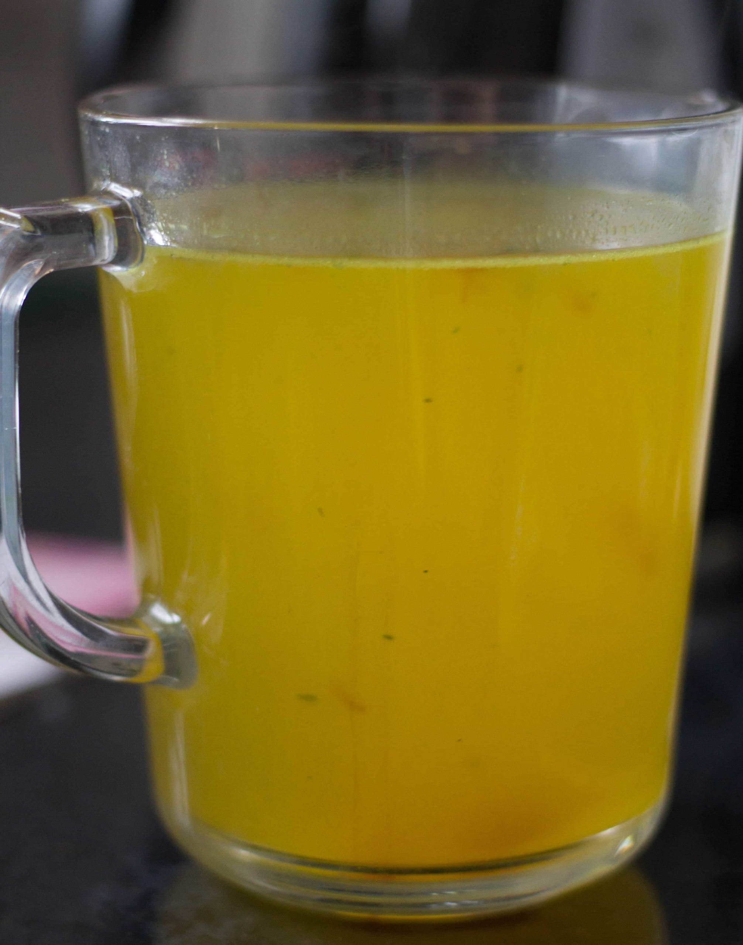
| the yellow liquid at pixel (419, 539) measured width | 7.3 cm |
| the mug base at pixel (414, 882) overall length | 5.6 cm |
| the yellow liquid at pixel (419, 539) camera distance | 21.6 cm |
